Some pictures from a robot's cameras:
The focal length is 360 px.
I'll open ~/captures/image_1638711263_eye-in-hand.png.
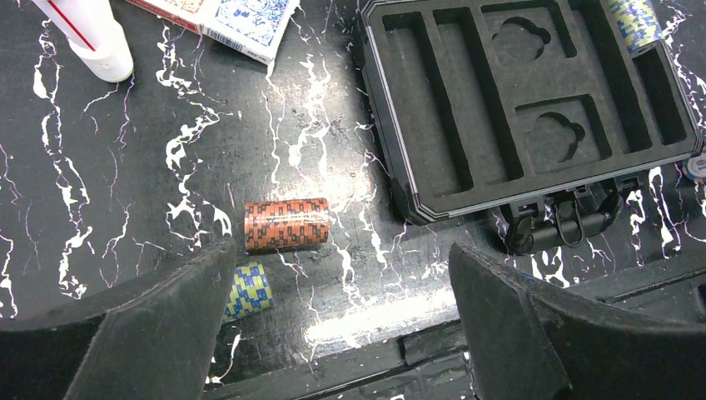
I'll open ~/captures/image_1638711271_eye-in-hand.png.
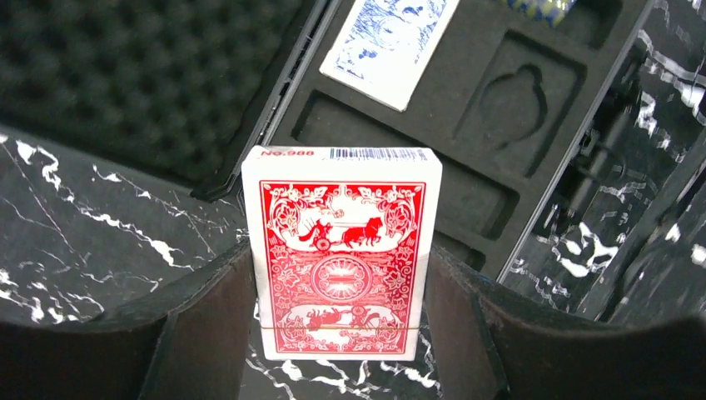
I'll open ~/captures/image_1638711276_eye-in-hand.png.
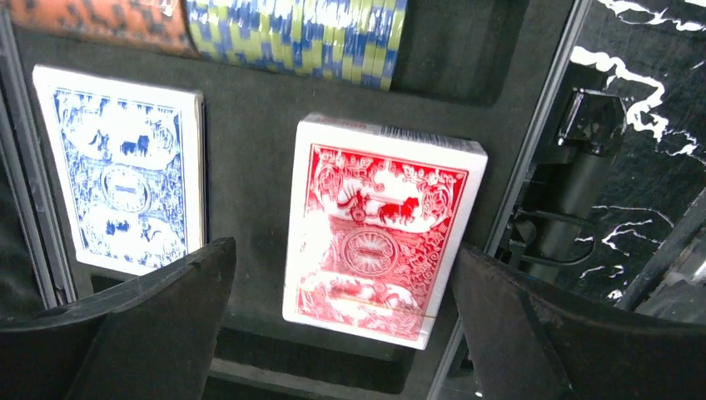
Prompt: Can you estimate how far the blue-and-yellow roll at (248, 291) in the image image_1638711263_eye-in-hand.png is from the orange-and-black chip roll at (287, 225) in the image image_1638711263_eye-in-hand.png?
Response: 0.059 m

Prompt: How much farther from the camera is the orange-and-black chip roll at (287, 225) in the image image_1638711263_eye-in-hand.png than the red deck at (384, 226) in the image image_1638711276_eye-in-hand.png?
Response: 0.154 m

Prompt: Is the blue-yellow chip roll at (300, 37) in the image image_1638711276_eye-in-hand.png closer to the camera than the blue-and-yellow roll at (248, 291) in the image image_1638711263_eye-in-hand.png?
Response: Yes

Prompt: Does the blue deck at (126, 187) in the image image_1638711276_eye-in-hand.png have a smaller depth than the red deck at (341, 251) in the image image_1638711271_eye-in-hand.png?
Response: No

